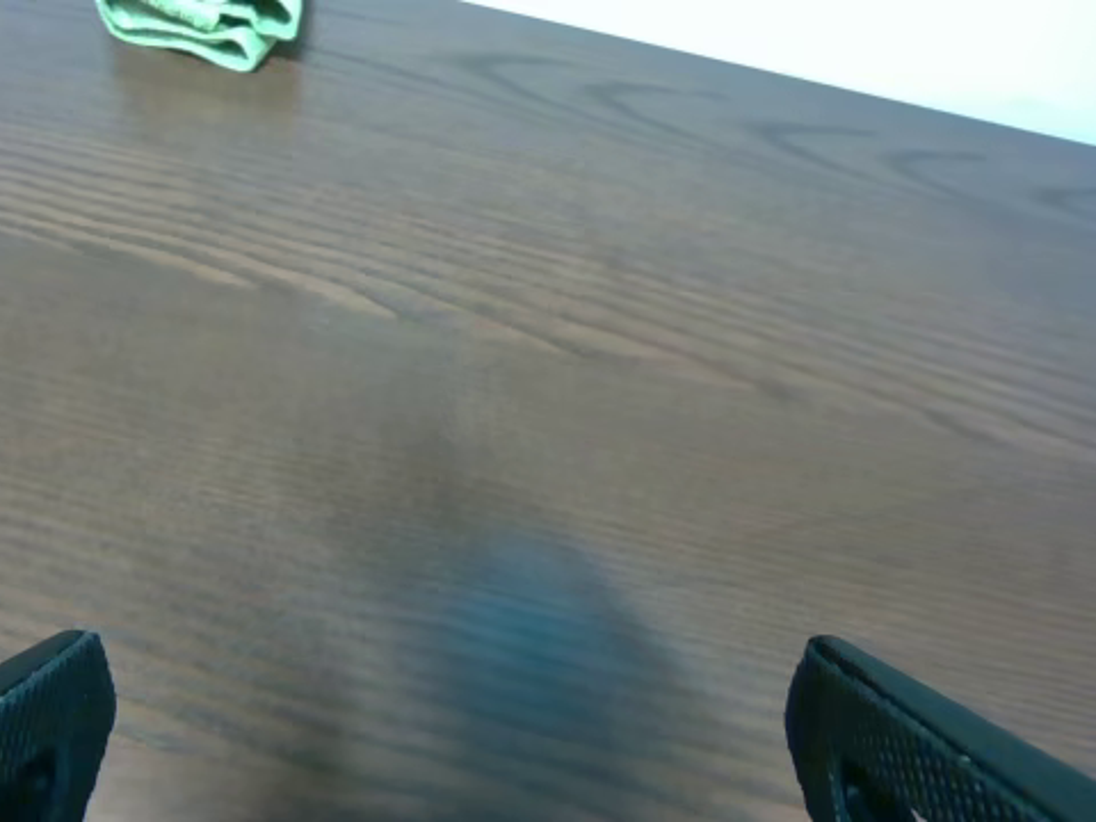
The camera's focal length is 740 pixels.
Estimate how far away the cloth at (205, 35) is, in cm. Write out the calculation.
Actual size ≈ 10.2 cm
Opposite edges: (115, 35), (295, 35)
Size in pixels = 295 - 115 = 180 px
Depth = focal length · actual size / size in pixels = 740 · 10.2 / 180 = 41.9 cm
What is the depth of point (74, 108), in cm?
36.9
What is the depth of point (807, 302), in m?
0.37
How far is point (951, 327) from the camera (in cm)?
37.6
